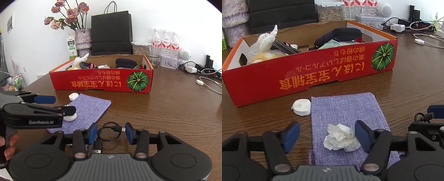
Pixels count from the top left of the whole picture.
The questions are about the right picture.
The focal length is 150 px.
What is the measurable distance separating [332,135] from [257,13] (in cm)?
54.4

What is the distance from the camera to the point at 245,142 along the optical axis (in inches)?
2.96

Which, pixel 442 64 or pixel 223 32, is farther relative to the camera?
pixel 223 32

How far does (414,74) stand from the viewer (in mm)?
302

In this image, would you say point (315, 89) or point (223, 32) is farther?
point (223, 32)

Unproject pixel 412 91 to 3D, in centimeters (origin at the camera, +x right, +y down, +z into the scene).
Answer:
(14.7, 0.2, 25.1)

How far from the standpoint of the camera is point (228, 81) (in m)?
0.188

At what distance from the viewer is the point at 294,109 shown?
0.207 metres

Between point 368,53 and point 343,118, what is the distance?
0.131 metres

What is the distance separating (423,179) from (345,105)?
0.574 feet

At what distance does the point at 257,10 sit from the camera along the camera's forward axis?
464 millimetres

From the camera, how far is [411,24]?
2.198 ft

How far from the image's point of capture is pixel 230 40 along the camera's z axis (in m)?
0.499

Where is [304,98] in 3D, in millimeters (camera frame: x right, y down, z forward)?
(-47, 13, 240)

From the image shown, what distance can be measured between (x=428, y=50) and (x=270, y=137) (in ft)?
1.757

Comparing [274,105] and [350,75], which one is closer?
[274,105]

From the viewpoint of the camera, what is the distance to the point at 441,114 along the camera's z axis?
15.9 cm
